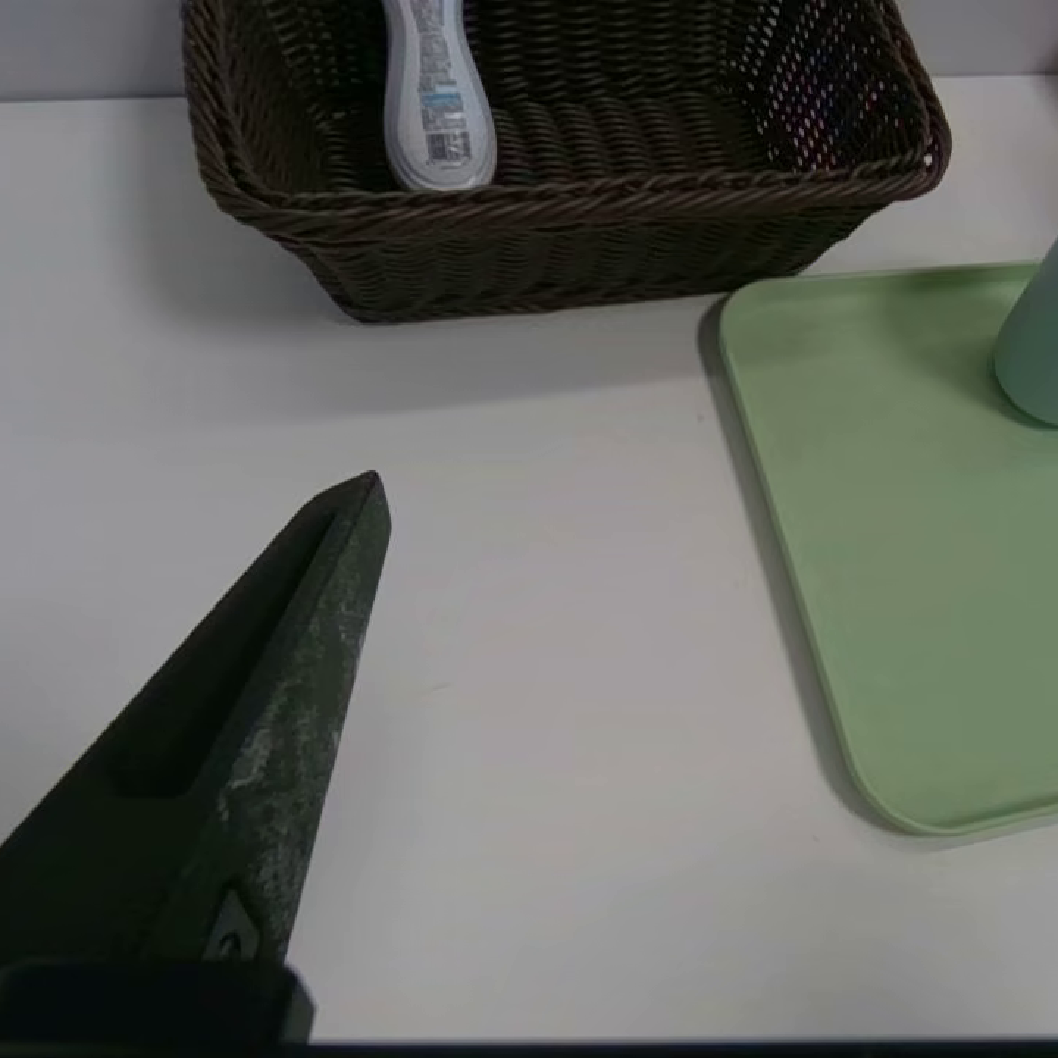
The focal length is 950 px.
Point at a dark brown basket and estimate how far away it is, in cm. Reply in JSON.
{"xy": [717, 122], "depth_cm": 51.7}
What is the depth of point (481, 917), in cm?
32.0
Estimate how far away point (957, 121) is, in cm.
56.3
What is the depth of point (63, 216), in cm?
44.1
